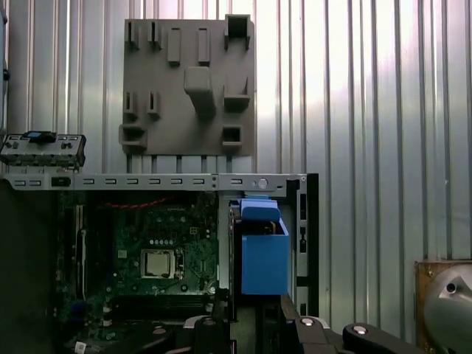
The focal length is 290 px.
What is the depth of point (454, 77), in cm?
47.5
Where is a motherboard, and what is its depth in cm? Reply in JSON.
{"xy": [138, 252], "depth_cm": 43.9}
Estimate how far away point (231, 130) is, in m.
0.426
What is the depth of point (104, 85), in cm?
46.2
